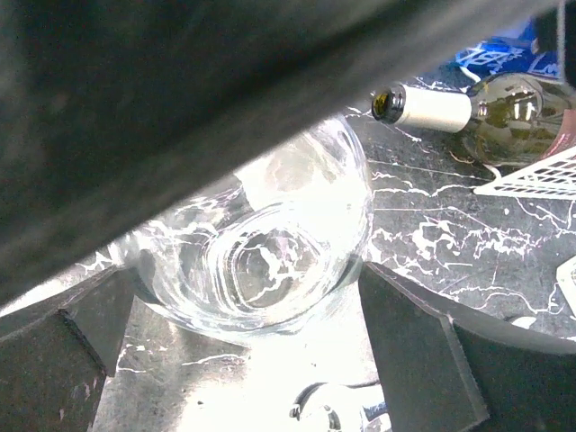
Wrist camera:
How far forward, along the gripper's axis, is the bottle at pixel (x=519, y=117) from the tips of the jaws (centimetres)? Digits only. 16.4
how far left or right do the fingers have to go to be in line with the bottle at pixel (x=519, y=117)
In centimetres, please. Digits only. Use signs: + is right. +20.8
